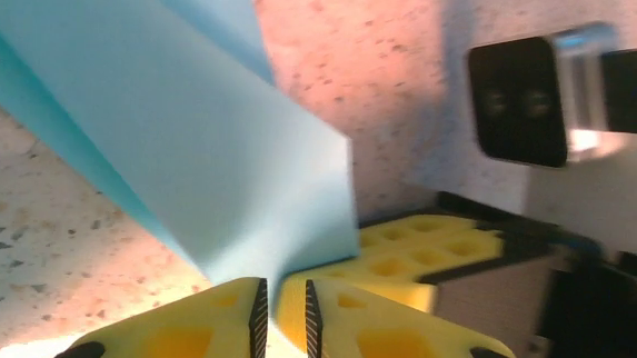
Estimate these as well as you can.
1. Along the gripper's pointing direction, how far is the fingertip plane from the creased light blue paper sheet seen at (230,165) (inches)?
0.9 inches
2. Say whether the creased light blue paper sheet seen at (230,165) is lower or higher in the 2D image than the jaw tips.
Higher
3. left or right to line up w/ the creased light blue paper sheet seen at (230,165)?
Left
